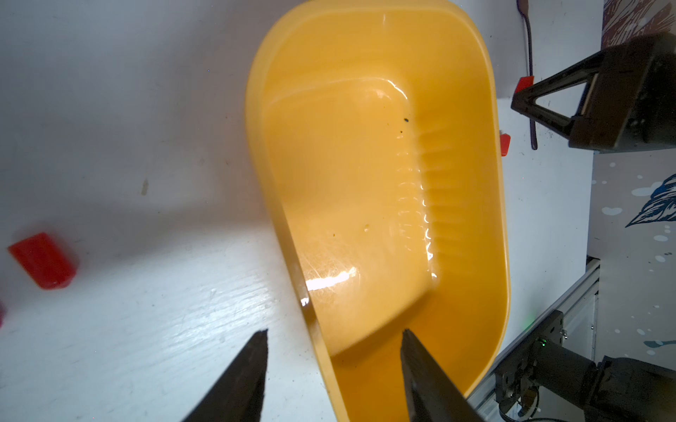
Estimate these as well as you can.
Which one's further back, the point at [580, 74] or the point at [198, 342]?
(a) the point at [580, 74]
(b) the point at [198, 342]
(a) the point at [580, 74]
How long would a straight line from the point at [580, 74] to the point at [198, 342] be?
(a) 81 mm
(b) 159 mm
(c) 313 mm
(c) 313 mm
In this image, which is closer: the point at [455, 304] or the point at [387, 404]?
(a) the point at [387, 404]
(b) the point at [455, 304]
(a) the point at [387, 404]
